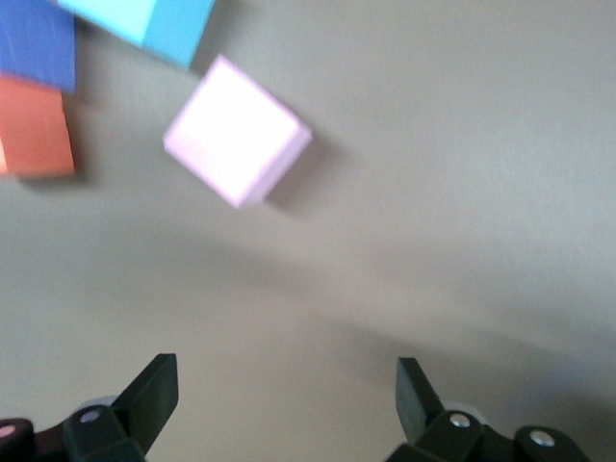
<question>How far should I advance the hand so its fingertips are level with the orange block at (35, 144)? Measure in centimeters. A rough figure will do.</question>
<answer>12 cm</answer>
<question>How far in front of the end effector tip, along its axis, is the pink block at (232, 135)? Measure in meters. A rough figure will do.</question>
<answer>0.06 m</answer>
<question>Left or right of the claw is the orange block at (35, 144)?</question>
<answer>left</answer>
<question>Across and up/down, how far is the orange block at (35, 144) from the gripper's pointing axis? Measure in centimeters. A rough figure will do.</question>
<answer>left: 19 cm, up: 12 cm</answer>
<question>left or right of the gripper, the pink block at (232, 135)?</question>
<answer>left</answer>
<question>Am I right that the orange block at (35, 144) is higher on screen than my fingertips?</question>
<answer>yes</answer>
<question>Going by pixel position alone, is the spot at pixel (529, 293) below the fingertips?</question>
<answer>no</answer>
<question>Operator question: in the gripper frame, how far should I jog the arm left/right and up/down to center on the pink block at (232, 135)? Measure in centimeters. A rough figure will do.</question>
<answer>left: 4 cm, up: 12 cm</answer>
